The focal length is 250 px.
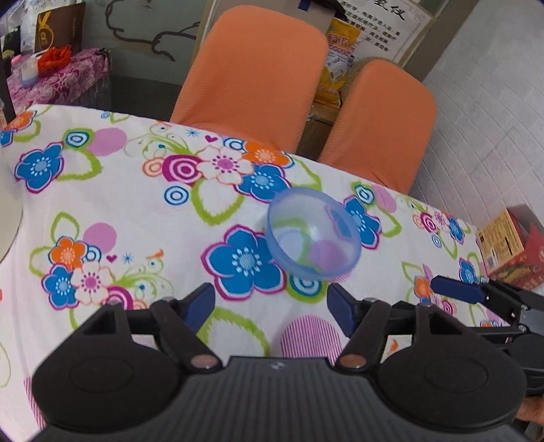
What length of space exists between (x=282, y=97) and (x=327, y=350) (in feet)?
2.155

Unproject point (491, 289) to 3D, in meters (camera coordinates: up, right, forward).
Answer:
(-0.060, 0.201, 0.173)

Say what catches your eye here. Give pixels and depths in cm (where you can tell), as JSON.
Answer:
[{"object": "clear blue bowl", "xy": [315, 235]}, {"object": "printed carton", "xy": [507, 241]}, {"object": "flowered tablecloth", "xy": [136, 211], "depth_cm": 22.8}]

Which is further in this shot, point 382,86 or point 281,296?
point 382,86

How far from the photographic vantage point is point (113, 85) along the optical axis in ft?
3.397

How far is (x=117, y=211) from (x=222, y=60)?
590mm

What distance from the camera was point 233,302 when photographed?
217 millimetres

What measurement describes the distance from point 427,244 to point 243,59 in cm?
65.1

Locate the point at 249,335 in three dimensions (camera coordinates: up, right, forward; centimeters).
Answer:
(-9.5, -2.8, 20.4)

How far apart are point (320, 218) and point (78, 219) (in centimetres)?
26.7

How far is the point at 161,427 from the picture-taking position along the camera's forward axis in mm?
34

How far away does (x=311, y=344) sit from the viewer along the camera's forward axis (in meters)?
0.218

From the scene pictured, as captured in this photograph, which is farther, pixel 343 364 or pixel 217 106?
pixel 217 106

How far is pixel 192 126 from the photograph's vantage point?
2.289ft

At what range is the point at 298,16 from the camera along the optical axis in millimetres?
708

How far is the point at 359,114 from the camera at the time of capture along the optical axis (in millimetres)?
728

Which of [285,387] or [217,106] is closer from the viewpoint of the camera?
[285,387]

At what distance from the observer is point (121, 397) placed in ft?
0.129
